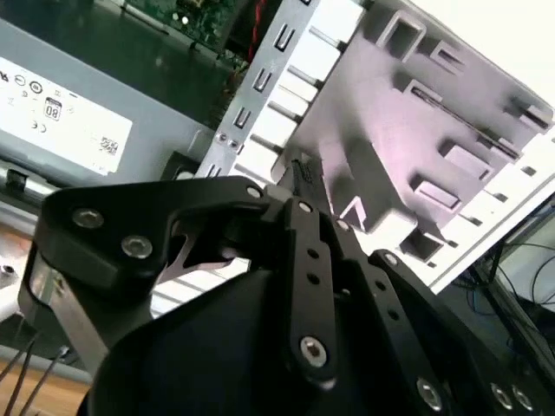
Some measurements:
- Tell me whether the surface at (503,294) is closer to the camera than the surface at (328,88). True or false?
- False.
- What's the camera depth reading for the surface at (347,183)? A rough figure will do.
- ~15 inches.
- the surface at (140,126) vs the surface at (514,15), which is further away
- The surface at (514,15).
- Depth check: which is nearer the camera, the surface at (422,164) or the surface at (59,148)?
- The surface at (59,148).
